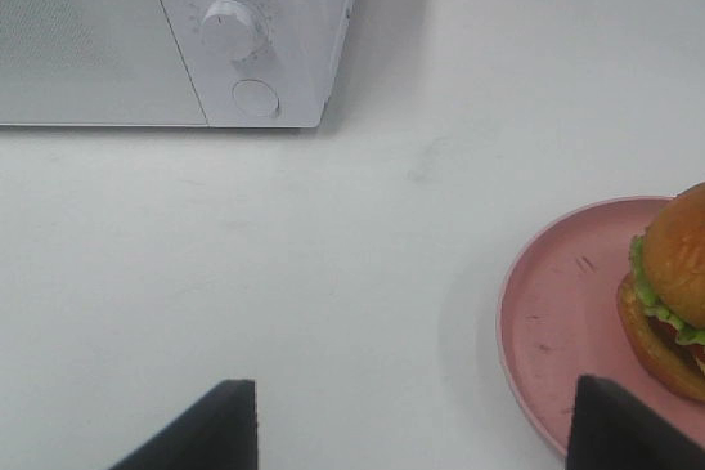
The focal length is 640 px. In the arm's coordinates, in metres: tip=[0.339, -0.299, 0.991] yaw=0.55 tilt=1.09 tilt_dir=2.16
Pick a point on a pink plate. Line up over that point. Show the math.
Pink plate: at (553, 323)
Spot straight below the gripper: below the picture
Gap right in the picture ≈ 0.079 m
Gap up in the picture ≈ 0.177 m
Picture right, in the arm's axes = (cos(yaw), sin(yaw)) = (cos(0.55), sin(0.55)) = (0.853, 0.523)
Picture up, in the arm's axes = (-sin(yaw), cos(yaw)) = (-0.523, 0.853)
Move = gap right × picture right + gap up × picture up = 0.079 × (0.853, 0.523) + 0.177 × (-0.523, 0.853) = (-0.025, 0.192) m
Goal = tip + move = (0.339, -0.299) + (-0.025, 0.192) = (0.314, -0.107) m
Length of the move = √((-0.025)² + 0.192²) = 0.194 m
Already lined up (within 0.02 m)? 0.194 ≥ 0.02, so no
